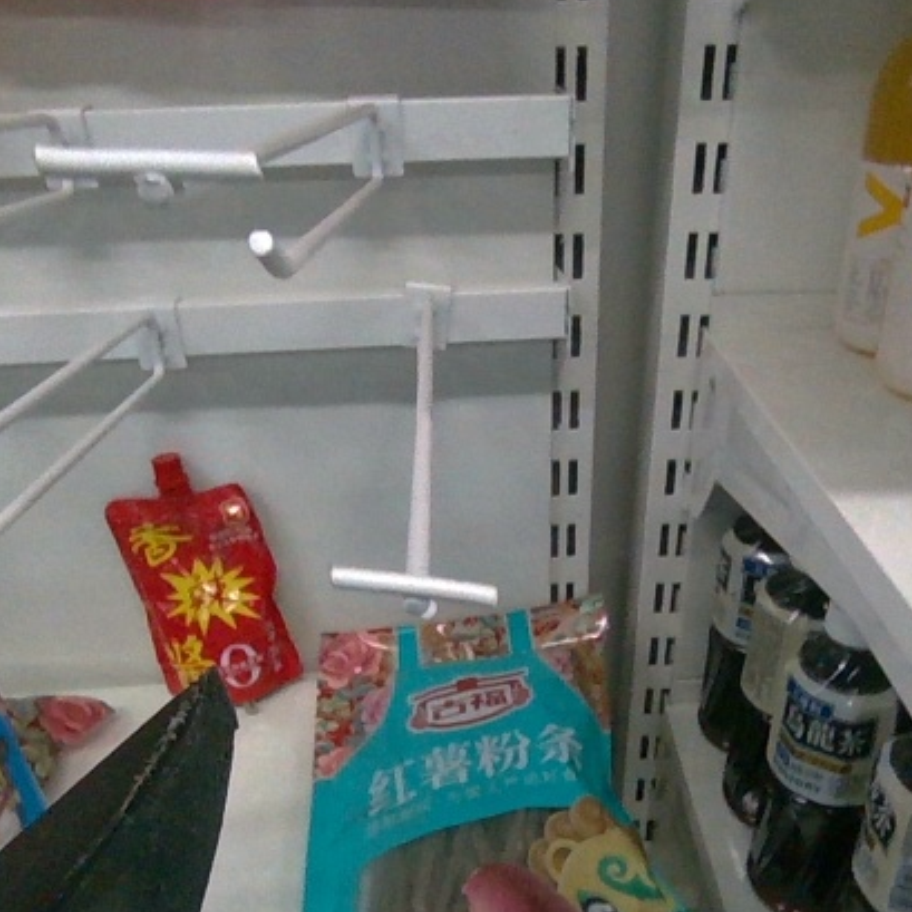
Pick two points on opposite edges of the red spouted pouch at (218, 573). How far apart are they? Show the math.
True size ≈ 8.4 cm
Edge pixels: (144, 601), (269, 555)
Apparent size = √((269 - 144)² + (601 - 555)²) = 133 px
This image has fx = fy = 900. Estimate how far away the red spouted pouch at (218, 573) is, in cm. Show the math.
Depth = focal length · true size / apparent size = 900 · 8.4 / 133 = 56.8 cm
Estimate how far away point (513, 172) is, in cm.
48.3
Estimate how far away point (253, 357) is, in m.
0.51
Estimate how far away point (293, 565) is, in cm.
58.7
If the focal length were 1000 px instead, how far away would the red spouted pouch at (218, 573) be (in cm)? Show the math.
Depth = focal length · true size / apparent size = 1000 · 8.4 / 133 = 63.2 cm
